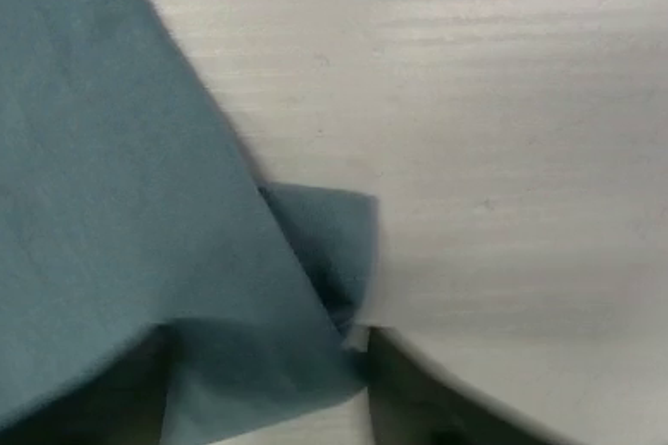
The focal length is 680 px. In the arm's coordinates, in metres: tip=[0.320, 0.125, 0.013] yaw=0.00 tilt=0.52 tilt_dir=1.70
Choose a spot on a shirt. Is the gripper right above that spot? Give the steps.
Shirt: pixel (306, 267)
Spot straight below the gripper: (268, 323)
Offset right in the image: about 0.009 m
Offset up in the image: about 0.013 m
Image right, in the arm's axes = (cos(yaw), sin(yaw)) = (cos(0.00), sin(0.00)) = (1.000, 0.000)
Image up, in the arm's axes = (-sin(yaw), cos(yaw)) = (0.000, 1.000)
Move = offset right * image right + offset up * image up = 0.009 * (1.000, 0.000) + 0.013 * (0.000, 1.000) = (0.009, 0.013) m
New position = tip + move = (0.320, 0.125) + (0.009, 0.013) = (0.329, 0.138) m
Distance to move = sqrt(0.009^2 + 0.013^2) = 0.016 m
Lined up (within 0.02 m)? 0.016 < 0.02, so yes
